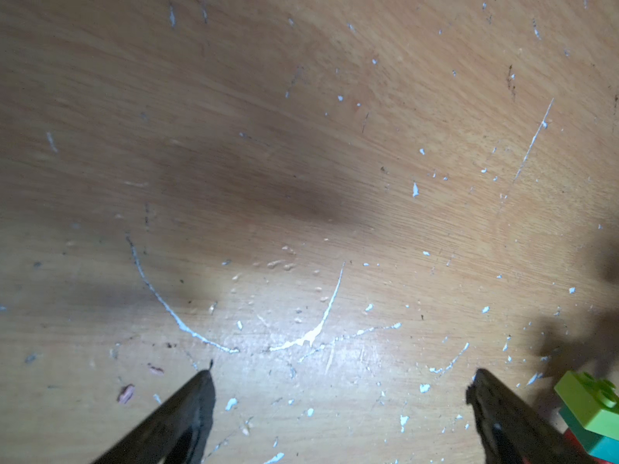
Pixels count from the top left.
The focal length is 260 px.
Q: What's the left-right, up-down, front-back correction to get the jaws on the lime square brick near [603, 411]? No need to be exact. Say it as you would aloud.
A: Eight inches to the right, then four inches down, then two inches forward
